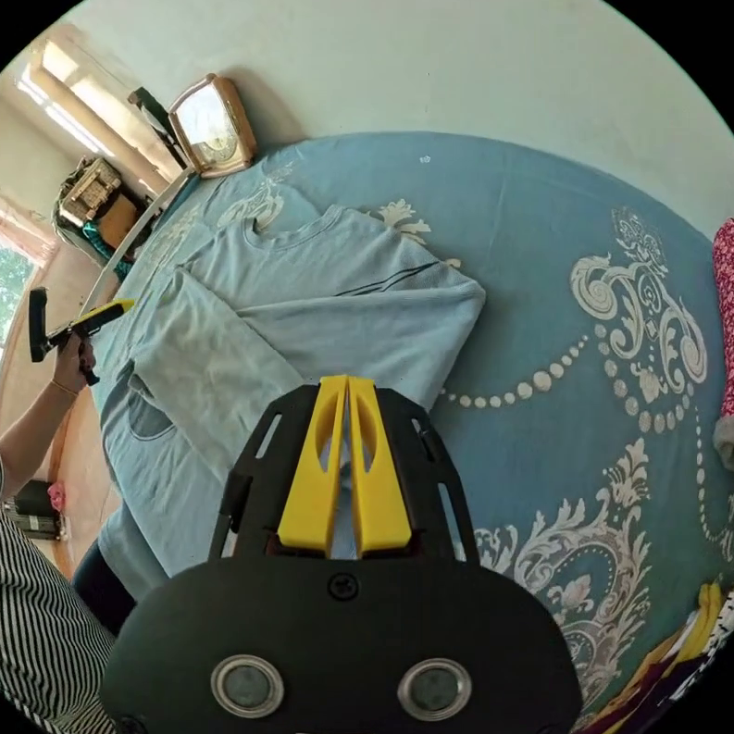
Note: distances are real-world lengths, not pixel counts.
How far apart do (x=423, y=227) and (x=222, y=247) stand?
541mm

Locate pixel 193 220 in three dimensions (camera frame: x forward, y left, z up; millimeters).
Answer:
(795, 668, 598)

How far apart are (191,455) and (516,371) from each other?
0.550 meters

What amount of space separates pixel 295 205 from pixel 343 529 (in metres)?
0.696

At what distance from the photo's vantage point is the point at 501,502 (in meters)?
0.252

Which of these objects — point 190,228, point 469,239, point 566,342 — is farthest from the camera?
point 190,228

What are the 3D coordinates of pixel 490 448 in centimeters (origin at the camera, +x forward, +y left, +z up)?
(28.0, -14.8, -9.4)

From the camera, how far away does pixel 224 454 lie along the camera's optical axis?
34.8cm

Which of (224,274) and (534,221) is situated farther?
(224,274)

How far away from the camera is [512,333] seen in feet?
1.059

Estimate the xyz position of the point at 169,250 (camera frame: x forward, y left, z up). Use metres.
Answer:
(0.779, 0.759, 0.478)

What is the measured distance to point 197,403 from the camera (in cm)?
40.5

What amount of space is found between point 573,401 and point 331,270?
430 millimetres

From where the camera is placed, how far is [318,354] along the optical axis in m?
0.382

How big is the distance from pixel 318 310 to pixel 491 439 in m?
0.313

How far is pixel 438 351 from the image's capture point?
34.1 cm

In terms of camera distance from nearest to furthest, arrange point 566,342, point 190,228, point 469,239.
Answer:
point 566,342, point 469,239, point 190,228

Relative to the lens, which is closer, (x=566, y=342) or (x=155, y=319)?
(x=566, y=342)

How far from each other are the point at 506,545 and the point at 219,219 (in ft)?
3.510

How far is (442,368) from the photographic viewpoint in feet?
1.084

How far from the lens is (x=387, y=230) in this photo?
44.8 cm

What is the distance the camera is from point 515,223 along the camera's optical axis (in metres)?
0.379

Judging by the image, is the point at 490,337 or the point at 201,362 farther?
the point at 201,362
